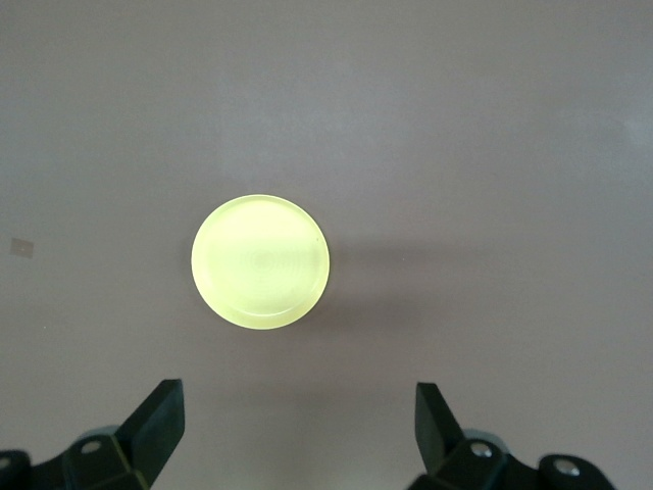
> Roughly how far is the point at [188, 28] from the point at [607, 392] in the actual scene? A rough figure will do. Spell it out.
seven hundred eighty millimetres
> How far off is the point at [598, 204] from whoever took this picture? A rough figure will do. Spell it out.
five hundred forty-three millimetres
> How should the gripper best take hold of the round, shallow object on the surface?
Grasp it gently by the rim.
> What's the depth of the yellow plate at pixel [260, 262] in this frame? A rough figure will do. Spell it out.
five hundred forty-seven millimetres
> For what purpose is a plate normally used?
A plate is normally used for holding and serving food.
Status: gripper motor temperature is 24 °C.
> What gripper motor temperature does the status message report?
24 °C
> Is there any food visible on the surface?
No, there is none.
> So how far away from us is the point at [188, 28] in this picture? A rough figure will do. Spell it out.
four hundred ninety-eight millimetres
